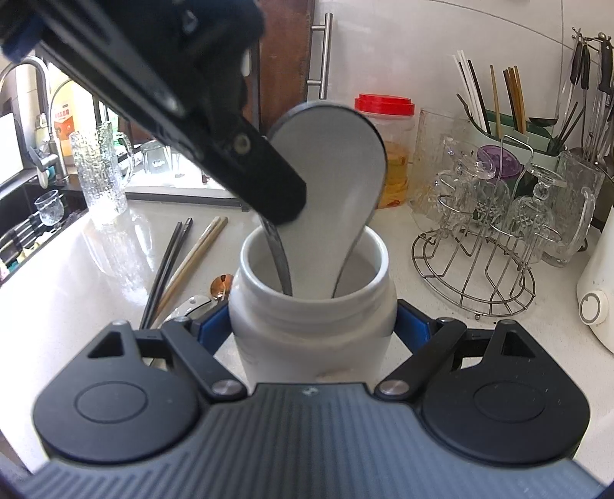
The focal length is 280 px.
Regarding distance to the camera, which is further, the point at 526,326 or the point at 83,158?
the point at 83,158

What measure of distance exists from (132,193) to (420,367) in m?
0.540

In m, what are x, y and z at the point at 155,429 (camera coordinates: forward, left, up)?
(0.038, 0.029, -0.037)

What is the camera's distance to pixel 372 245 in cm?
11.7

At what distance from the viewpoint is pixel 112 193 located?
39.3cm

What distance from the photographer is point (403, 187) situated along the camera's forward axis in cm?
43.3

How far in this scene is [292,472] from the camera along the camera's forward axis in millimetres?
34

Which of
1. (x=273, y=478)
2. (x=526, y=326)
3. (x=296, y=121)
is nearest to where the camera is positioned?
(x=273, y=478)

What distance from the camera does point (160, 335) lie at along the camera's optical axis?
7.6 centimetres

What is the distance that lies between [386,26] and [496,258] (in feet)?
1.321

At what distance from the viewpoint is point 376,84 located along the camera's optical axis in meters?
0.429

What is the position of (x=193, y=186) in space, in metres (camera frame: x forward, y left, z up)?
(0.453, 0.201, 0.085)

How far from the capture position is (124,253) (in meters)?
0.325

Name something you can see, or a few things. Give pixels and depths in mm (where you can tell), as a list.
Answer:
- metal spoon (278, 265)
- small spoon (221, 286): 272 mm

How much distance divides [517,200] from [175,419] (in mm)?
372

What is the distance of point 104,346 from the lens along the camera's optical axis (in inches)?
2.48

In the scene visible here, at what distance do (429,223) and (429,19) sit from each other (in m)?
0.351

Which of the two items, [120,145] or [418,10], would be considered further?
[120,145]
